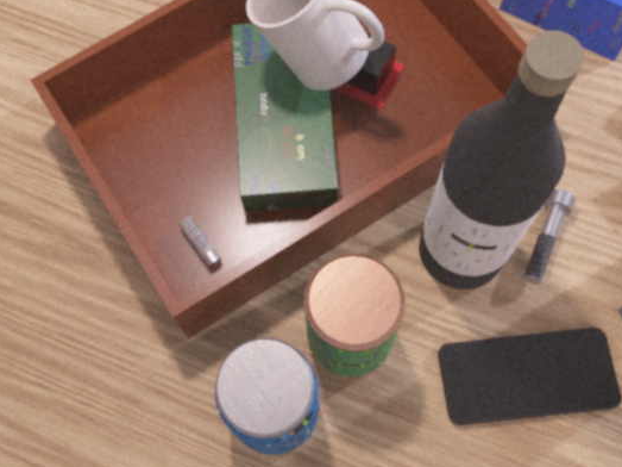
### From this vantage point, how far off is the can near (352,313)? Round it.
about 57 cm

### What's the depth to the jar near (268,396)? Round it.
about 55 cm

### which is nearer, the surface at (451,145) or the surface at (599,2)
the surface at (451,145)

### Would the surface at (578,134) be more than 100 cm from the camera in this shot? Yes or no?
no

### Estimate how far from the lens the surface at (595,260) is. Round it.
about 69 cm

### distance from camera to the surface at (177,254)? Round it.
about 70 cm

